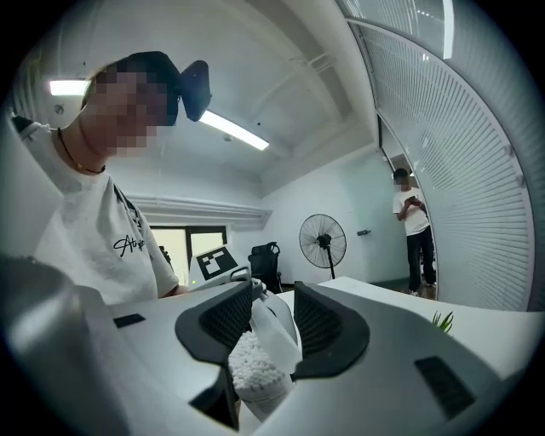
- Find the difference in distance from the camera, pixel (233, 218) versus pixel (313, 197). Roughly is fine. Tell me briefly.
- Looks like 0.5 m.
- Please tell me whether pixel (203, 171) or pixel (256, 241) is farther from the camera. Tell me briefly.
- Pixel (256, 241), I'd say.
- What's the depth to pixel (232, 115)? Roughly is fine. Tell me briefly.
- Estimated at 1.8 m.
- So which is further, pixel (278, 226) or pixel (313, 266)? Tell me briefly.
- Pixel (278, 226) is deeper.
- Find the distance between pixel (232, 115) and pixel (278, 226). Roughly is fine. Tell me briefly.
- It's about 2.6 m.
